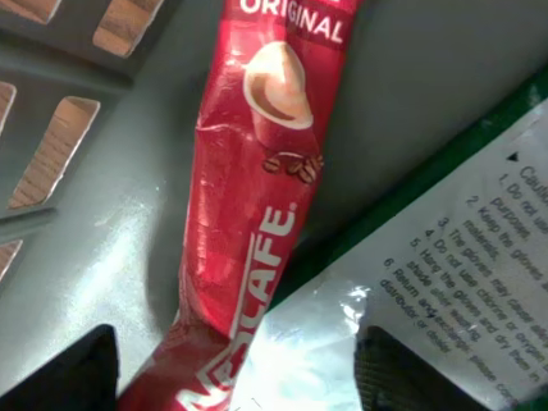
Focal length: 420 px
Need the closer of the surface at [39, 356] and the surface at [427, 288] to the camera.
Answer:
the surface at [427, 288]
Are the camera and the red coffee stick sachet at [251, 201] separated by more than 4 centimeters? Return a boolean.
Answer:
true
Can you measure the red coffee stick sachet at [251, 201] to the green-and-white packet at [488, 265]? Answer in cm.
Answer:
~5.3 centimeters
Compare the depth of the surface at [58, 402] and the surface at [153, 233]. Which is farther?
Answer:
the surface at [153, 233]
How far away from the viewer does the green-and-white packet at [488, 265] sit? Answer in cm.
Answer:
~9.2 centimeters
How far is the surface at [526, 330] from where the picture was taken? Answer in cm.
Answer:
~9.3 centimeters
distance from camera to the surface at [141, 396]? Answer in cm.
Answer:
~8.2 centimeters
